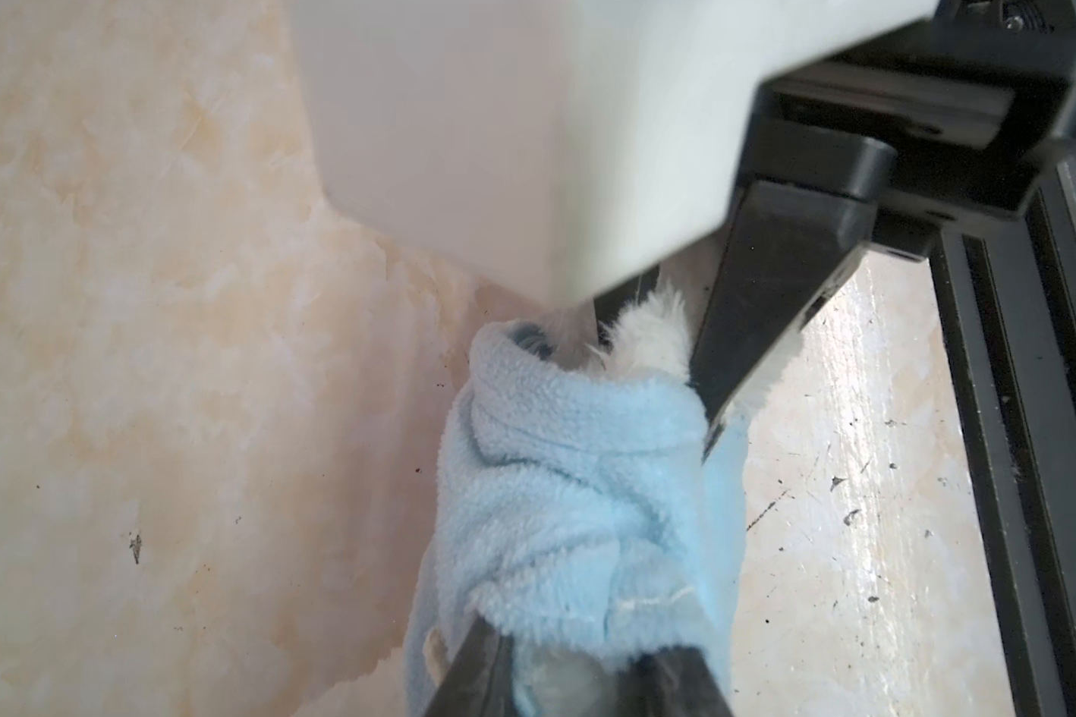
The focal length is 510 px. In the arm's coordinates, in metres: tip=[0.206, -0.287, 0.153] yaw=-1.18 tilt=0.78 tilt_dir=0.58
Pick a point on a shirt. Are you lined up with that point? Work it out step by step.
Shirt: pixel (578, 507)
Where the gripper would land if lowered vertically: (570, 634)
Gap right in the image ≈ 0.004 m
Gap up in the image ≈ 0.021 m
Image right, in the arm's axes = (cos(yaw), sin(yaw)) = (cos(-1.18), sin(-1.18)) = (0.381, -0.925)
Image up, in the arm's axes = (-sin(yaw), cos(yaw)) = (0.925, 0.381)
Move = gap right × image right + gap up × image up = 0.004 × (0.381, -0.925) + 0.021 × (0.925, 0.381) = (0.021, 0.004) m
Goal = tip + move = (0.206, -0.287) + (0.021, 0.004) = (0.227, -0.283) m
Length of the move = √(0.021² + 0.004²) = 0.021 m
Lined up (within 0.02 m)? 0.021 ≥ 0.02, so no
